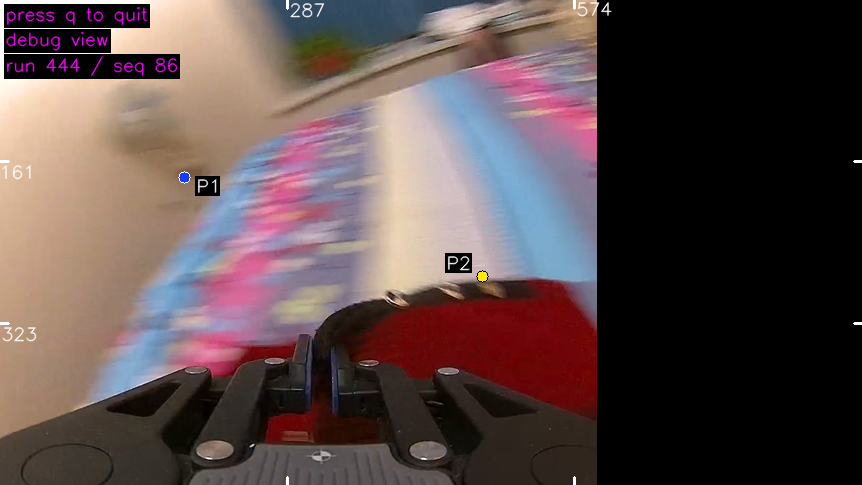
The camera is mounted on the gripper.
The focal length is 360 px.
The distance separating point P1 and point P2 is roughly 2.12 metres.
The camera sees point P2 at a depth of 0.39 metres.
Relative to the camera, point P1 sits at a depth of 2.22 metres.
